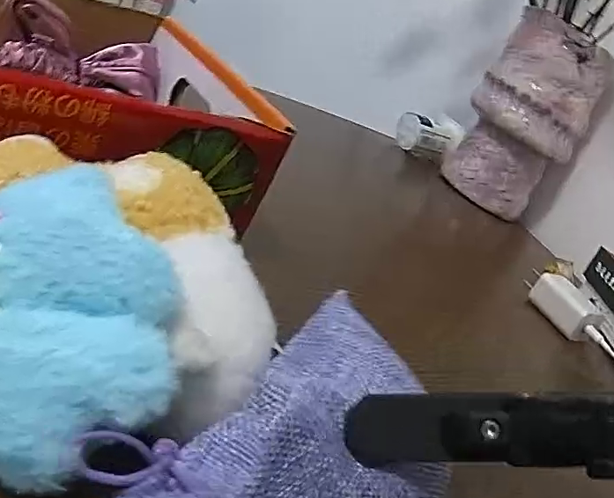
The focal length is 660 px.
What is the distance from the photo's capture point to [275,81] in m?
1.365

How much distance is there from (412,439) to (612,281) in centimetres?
47.7

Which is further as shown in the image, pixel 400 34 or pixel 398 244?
pixel 400 34

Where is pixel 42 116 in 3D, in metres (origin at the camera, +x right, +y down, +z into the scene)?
(-0.101, -0.056, 0.241)

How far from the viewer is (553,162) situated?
781 mm

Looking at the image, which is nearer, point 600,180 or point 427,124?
point 600,180

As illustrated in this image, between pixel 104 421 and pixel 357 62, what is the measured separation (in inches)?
42.44

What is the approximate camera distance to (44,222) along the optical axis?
0.163 metres

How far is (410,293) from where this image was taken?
0.405 metres

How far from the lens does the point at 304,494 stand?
155mm

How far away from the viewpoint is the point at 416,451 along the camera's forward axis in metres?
0.167

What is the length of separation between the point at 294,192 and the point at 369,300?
12.8 centimetres

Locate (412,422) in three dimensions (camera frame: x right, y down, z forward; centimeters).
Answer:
(2.9, 4.5, 16.8)

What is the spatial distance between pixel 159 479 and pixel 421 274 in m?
0.328

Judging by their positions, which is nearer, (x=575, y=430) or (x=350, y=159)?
(x=575, y=430)

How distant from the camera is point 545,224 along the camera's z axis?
77.6 centimetres

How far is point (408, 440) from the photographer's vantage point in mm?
168
